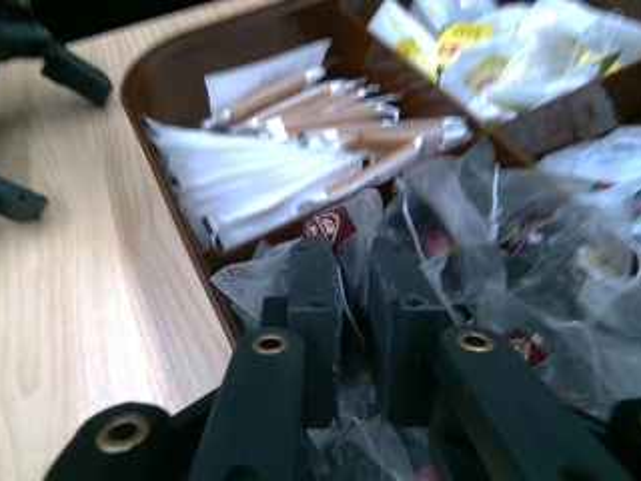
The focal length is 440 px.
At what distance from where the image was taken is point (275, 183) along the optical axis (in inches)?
6.50

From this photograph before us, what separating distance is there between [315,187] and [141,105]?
9.5 centimetres

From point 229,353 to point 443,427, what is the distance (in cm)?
12.8

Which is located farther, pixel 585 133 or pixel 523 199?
pixel 585 133

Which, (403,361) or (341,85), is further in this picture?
(341,85)

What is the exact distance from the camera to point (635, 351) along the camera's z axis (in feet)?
0.40

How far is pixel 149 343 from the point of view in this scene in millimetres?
188

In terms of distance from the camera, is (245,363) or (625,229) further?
(625,229)

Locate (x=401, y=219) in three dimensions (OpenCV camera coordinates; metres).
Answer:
(0.030, -0.008, 0.161)

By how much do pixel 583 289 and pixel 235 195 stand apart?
0.394 ft

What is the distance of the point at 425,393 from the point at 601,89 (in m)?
0.19

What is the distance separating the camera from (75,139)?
0.27 metres

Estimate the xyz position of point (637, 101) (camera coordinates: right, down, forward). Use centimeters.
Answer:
(16.3, -7.1, 22.6)

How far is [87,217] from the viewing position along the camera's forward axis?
0.759ft

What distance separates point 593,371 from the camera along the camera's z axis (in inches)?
4.79

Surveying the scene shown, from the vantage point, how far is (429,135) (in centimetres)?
17.6

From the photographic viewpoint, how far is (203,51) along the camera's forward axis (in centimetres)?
21.3
